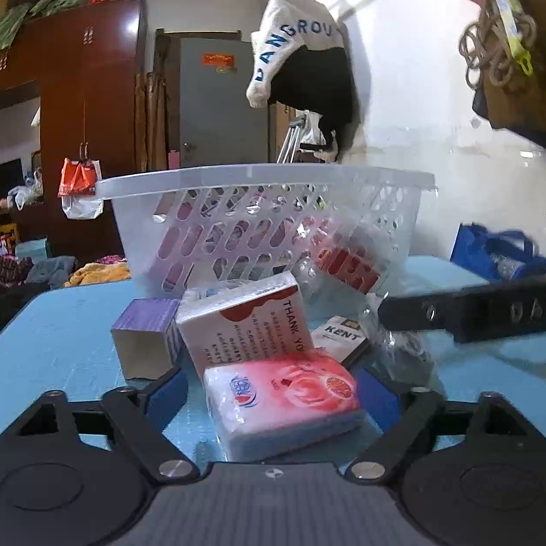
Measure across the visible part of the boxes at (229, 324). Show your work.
True size ≈ 7.0 cm
Edge pixels: (182, 337), (303, 305)
Size in pixels = √((303 − 182)² + (337 − 305)²) = 125 px
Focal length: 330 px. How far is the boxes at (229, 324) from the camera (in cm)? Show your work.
Distance = focal length × true size ÷ size in pixels = 330 × 7.0 ÷ 125 = 18.5 cm
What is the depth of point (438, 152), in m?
0.846
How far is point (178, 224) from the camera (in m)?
0.216
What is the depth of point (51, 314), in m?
0.298
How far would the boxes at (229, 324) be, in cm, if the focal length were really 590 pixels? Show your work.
Distance = focal length × true size ÷ size in pixels = 590 × 7.0 ÷ 125 = 33.0 cm
